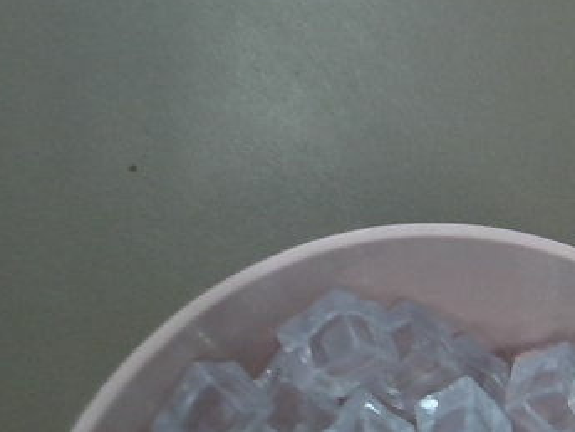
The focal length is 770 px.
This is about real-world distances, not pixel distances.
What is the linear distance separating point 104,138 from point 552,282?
16.9 centimetres

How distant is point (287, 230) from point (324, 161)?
0.031m

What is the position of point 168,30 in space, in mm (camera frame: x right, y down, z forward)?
(-47, -72, 307)

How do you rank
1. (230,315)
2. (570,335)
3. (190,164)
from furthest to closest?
(190,164) > (570,335) > (230,315)

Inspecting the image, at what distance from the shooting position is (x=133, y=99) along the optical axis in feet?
0.971

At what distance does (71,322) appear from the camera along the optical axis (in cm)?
26.7

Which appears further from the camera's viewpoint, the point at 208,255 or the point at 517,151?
the point at 517,151

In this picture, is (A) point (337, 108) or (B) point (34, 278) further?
(A) point (337, 108)

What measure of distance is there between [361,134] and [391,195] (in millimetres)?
27

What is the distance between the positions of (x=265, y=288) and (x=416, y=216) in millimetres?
123

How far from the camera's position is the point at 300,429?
0.694 feet

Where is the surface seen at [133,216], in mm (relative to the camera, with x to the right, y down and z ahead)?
(-56, 0, 282)

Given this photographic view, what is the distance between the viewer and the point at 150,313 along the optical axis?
272 mm

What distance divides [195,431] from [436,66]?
18.5 cm

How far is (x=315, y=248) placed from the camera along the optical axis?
0.184 meters

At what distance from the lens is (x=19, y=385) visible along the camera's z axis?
0.258m

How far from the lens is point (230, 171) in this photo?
0.293 metres

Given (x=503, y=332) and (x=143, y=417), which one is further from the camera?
(x=503, y=332)

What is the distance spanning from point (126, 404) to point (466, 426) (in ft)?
0.309

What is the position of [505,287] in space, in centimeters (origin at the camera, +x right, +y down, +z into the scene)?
(5.7, 1.9, 20.6)

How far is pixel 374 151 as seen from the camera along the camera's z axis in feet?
0.994

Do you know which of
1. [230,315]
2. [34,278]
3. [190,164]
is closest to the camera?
[230,315]

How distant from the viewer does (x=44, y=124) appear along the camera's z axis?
288 millimetres
